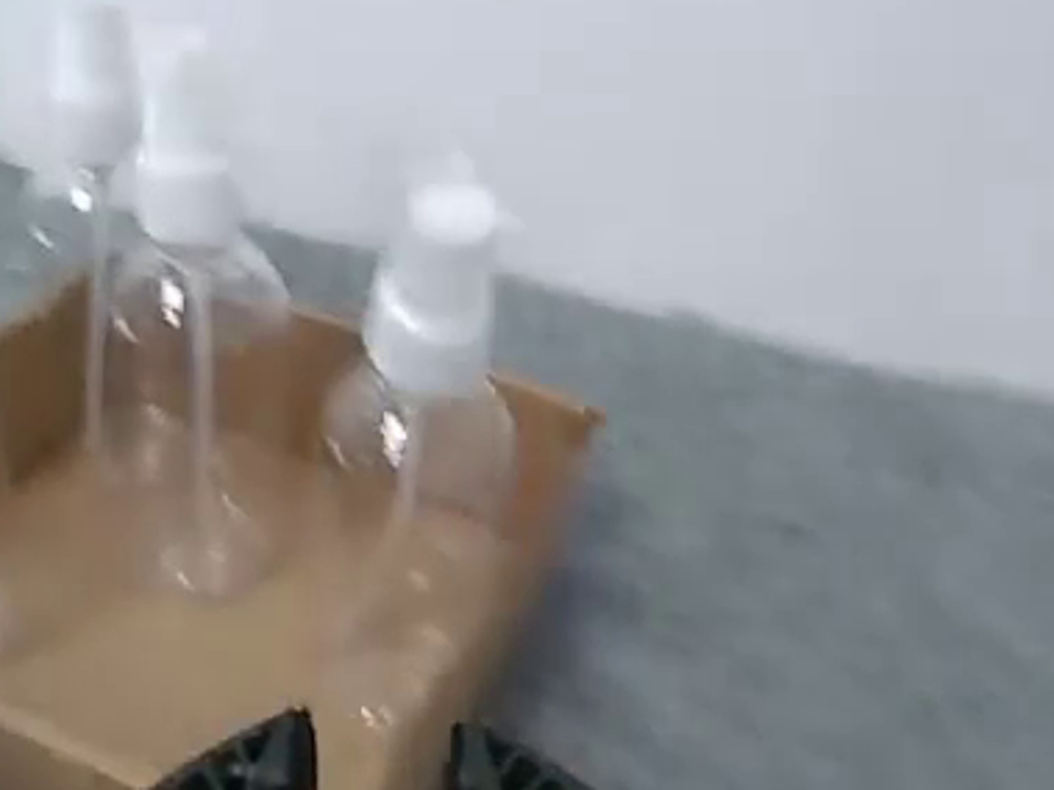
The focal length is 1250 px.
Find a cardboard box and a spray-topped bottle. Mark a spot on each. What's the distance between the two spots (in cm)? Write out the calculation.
Cardboard box: at (26, 752), depth ≈ 25.1 cm
Spray-topped bottle: at (415, 426), depth ≈ 26.4 cm
Gap across the image ≈ 10.2 cm
Depth gap = 26.4 - 25.1 = 1.3 cm
Total distance = √(gap across the image² + depth gap²) = √(10.2² + 1.3²) = 10.3 cm
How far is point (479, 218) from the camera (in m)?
0.230
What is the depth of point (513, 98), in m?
0.451
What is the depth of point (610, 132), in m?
0.448
